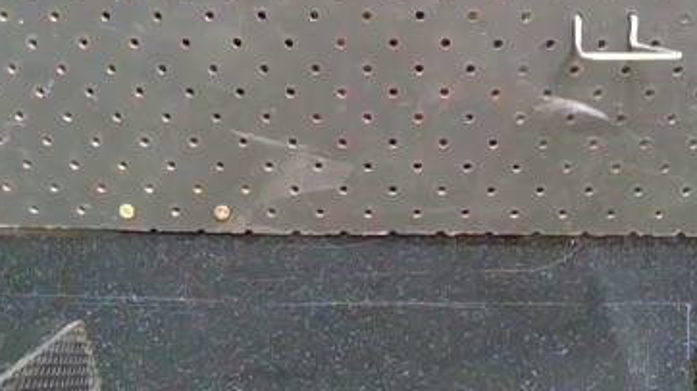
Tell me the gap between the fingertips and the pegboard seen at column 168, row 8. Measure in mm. 252 millimeters.
